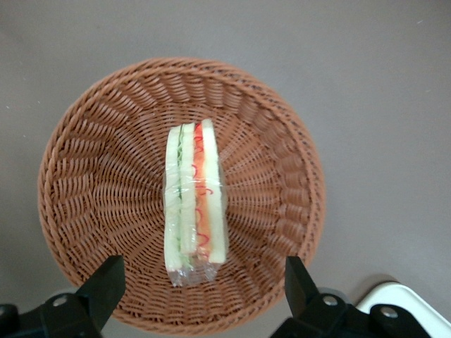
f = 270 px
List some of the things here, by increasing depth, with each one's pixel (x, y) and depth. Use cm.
- wrapped sandwich: [196, 238]; 21.4 cm
- brown wicker basket: [100, 177]; 31.5 cm
- white plastic object: [394, 293]; 35.7 cm

